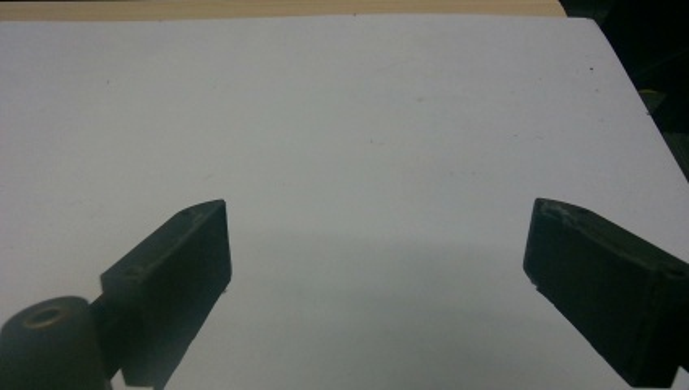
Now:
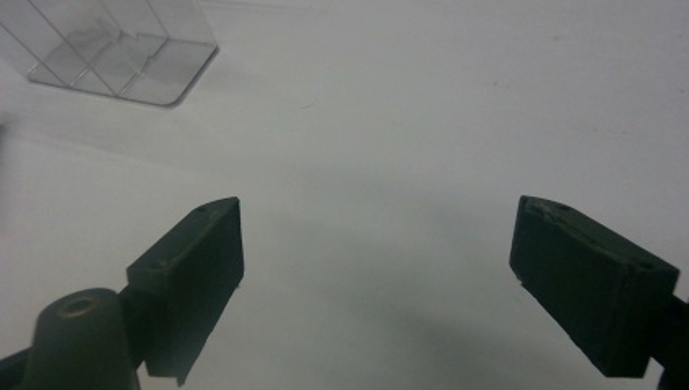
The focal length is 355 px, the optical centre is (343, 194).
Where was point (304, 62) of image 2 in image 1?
[208, 137]
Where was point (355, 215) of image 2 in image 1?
[248, 274]
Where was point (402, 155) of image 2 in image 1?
[292, 214]
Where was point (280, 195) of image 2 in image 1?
hidden
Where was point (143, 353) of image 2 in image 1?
on the gripper
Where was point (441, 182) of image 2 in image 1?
[325, 235]
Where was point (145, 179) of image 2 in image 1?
[45, 263]
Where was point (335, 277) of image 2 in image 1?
[228, 335]
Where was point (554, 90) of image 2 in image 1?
[421, 144]
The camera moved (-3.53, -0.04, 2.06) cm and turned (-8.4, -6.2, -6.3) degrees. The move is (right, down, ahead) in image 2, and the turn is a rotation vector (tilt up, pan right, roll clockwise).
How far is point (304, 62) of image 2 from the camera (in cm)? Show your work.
Match in image 1: (208, 137)
Lens distortion: small
Corrected for the turn = (208, 137) rotated by (8.4, 6.2, 6.3) degrees = (256, 72)
Parallax in x = 256 - 304 = -48 px
Pixels from centre = 256 - 343 = -87 px
Depth = (focal length · move right - pixels from centre · move ahead) / parallax = (355 · (-3.53) - (-87) · 2.06) / (-48) = (-1253.15 - (-179.22)) / (-48) = -1073.93 / (-48) = 22.4 cm
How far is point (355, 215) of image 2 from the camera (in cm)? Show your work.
Match in image 1: (248, 274)
Lens distortion: small
Corrected for the turn = (248, 274) rotated by (8.4, 6.2, 6.3) degrees = (285, 211)
Parallax in x = 285 - 355 = -70 px
Pixels from centre = 285 - 343 = -58 px
Depth = (focal length · move right - pixels from centre · move ahead) / parallax = (355 · (-3.53) - (-58) · 2.06) / (-70) = (-1253.15 - (-119.48)) / (-70) = -1133.67 / (-70) = 16.2 cm
